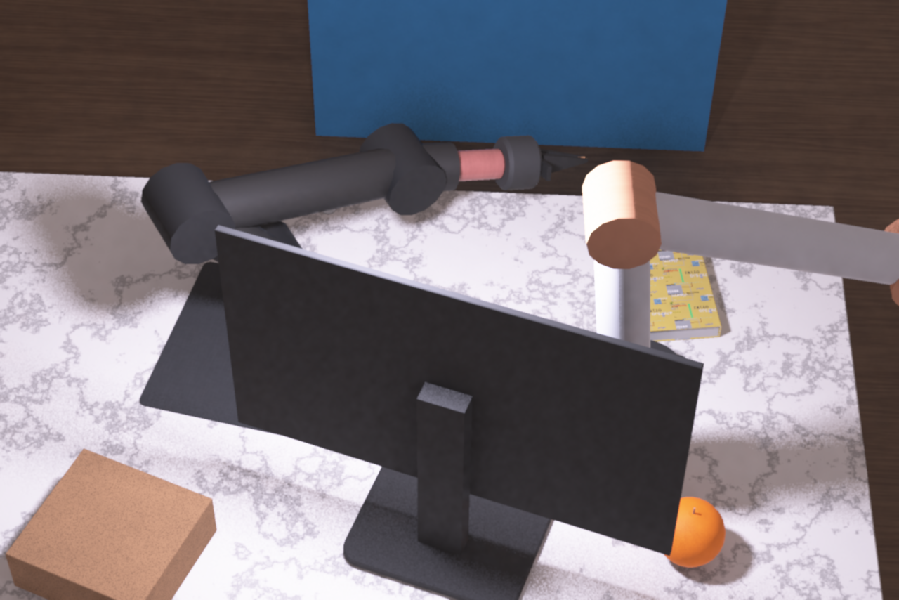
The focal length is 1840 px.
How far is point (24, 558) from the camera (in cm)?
211.1
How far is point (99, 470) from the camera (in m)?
2.196
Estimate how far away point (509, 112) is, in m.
3.595
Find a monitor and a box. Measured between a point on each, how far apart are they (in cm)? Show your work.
Monitor: at (456, 414), depth ~ 199.1 cm
Box: at (112, 535), depth ~ 213.3 cm
Difference in the image plane ~ 42.5 cm
Depth difference = 213.3 - 199.1 = 14.2 cm
Straight-line distance = sqrt(difference in the image plane**2 + depth difference**2) = sqrt(42.5**2 + 14.2**2) = 44.8 cm
